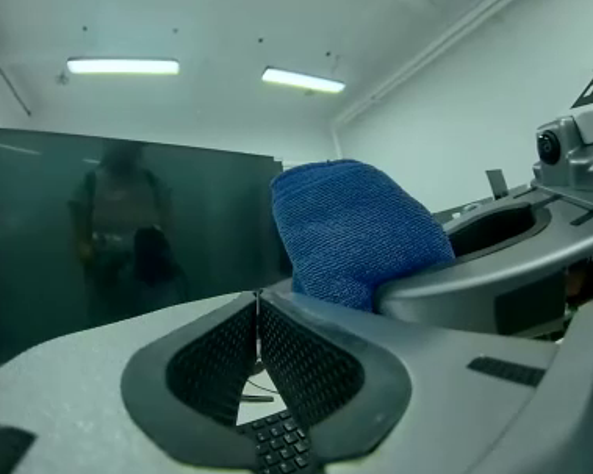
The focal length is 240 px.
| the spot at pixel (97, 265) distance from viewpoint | 0.268 m |
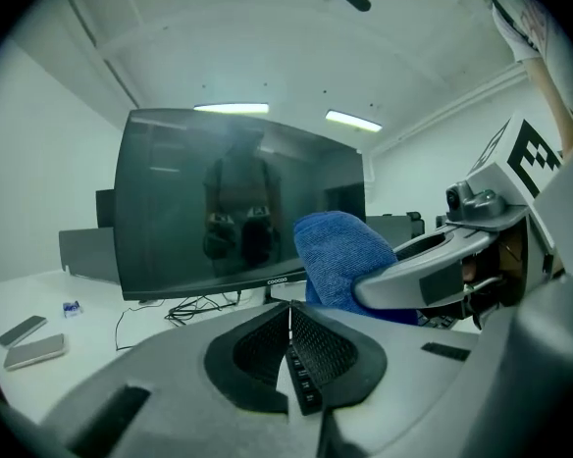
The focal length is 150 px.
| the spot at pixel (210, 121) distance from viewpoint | 0.226 m |
